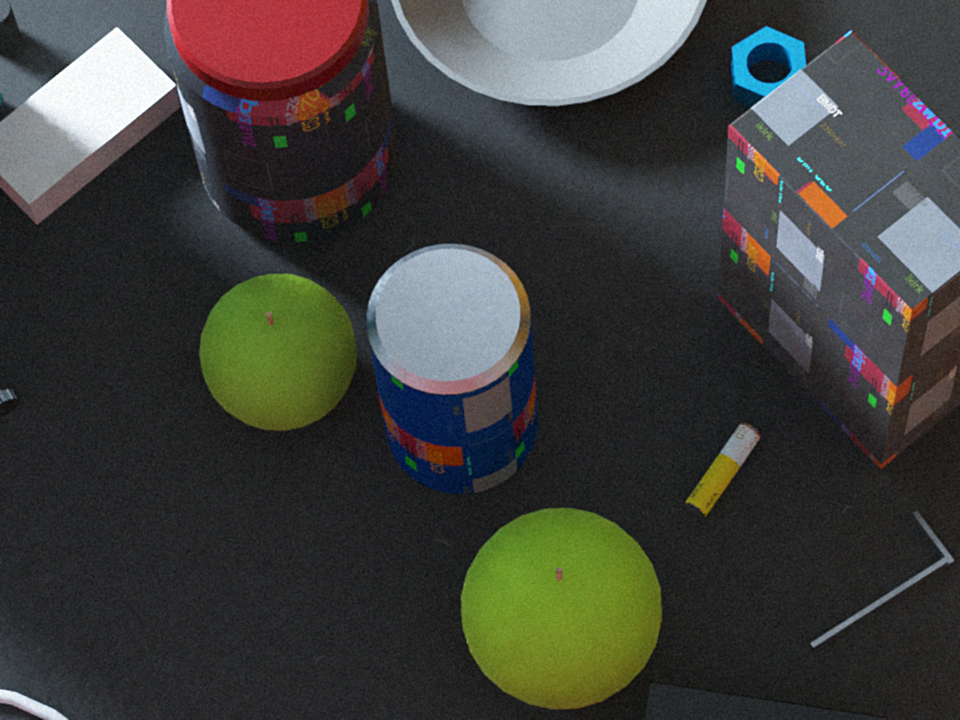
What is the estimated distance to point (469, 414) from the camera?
134.1cm

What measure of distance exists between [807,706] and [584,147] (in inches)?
11.45

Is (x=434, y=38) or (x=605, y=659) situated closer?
(x=605, y=659)

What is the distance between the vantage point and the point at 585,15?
1512 millimetres

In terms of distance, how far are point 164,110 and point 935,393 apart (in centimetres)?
37.3

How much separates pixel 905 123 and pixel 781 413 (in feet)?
0.600

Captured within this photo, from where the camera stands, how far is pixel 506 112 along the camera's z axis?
149.9 cm

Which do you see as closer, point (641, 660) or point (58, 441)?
point (641, 660)

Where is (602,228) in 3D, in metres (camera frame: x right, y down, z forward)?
(0.054, -0.058, 1.475)

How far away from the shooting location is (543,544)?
1.340 meters

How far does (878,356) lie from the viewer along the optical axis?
1.333 metres

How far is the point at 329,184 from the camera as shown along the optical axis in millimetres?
1428

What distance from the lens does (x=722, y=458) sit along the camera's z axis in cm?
141.9

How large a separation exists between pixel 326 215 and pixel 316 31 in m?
0.124

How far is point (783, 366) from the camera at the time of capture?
56.84 inches

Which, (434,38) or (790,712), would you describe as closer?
(790,712)

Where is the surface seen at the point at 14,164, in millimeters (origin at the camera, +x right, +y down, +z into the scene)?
(-207, -87, 1476)
